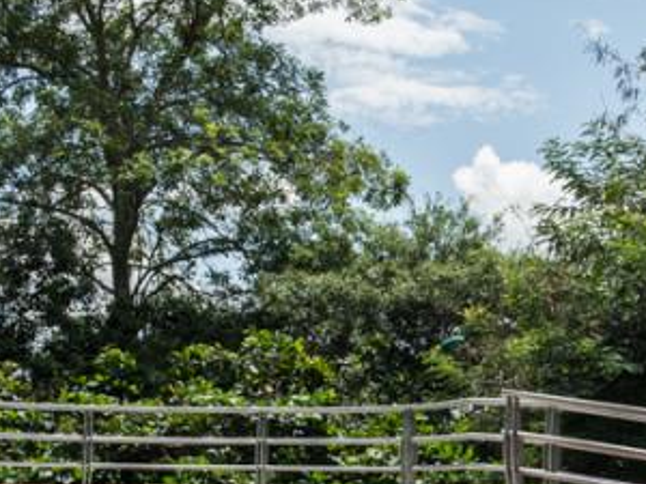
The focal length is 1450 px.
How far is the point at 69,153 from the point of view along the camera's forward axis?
2608 cm

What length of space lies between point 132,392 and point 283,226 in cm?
614

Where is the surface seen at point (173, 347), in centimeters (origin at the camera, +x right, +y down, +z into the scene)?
(-275, 194, 2663)

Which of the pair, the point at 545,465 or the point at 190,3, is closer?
the point at 545,465

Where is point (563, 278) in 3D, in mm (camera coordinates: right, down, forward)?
(3754, 573, 22534)

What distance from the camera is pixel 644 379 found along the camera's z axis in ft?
70.0

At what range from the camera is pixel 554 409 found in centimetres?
1268

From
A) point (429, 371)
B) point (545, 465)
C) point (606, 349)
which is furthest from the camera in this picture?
point (429, 371)

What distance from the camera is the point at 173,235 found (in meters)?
28.2

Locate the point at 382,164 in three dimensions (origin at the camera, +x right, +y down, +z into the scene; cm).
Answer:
(120, -156, 2942)

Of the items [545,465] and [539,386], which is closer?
[545,465]

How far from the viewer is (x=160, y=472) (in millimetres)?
18695

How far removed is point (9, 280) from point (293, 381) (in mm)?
9493

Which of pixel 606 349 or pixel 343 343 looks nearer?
pixel 606 349

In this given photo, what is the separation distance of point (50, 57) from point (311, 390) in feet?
35.2

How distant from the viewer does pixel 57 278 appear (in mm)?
28653

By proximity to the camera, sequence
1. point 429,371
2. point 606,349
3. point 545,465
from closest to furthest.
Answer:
1. point 545,465
2. point 606,349
3. point 429,371

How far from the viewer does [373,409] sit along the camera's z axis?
14.4m

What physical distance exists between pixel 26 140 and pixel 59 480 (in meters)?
10.8

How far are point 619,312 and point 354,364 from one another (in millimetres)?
5039

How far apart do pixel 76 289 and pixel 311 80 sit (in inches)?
250

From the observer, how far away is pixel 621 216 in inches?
934

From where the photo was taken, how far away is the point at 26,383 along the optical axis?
23.1m
